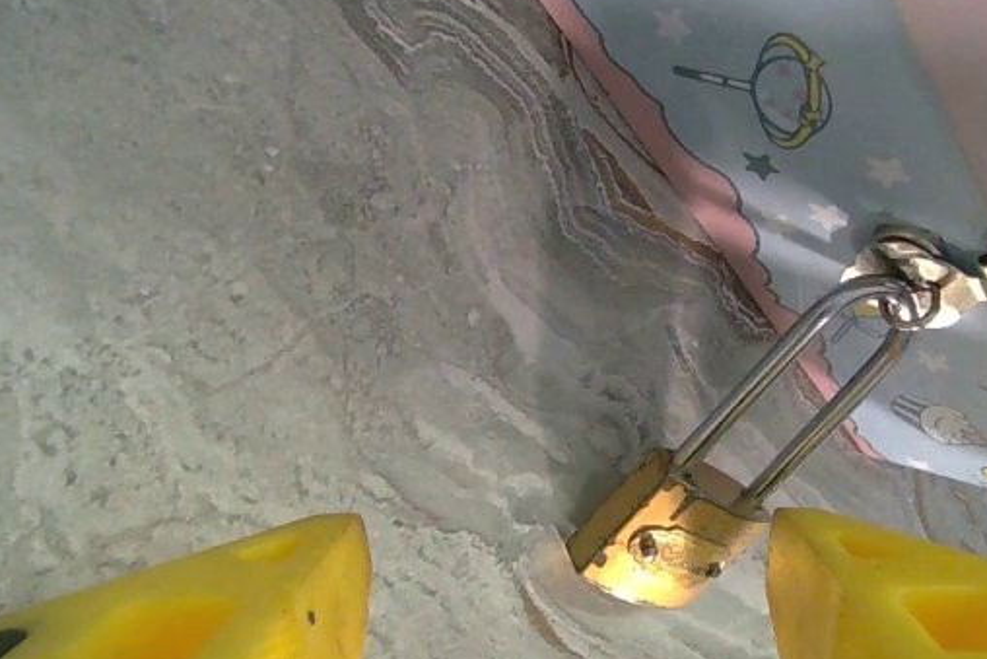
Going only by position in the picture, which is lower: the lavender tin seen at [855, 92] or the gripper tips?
The gripper tips.
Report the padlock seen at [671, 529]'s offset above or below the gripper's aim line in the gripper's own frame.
Down 2.5 cm.
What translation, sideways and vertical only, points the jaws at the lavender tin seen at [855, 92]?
Right 4.0 cm / up 4.8 cm.
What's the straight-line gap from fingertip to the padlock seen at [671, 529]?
4.3 cm.
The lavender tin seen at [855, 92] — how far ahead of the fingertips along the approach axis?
3.6 cm.
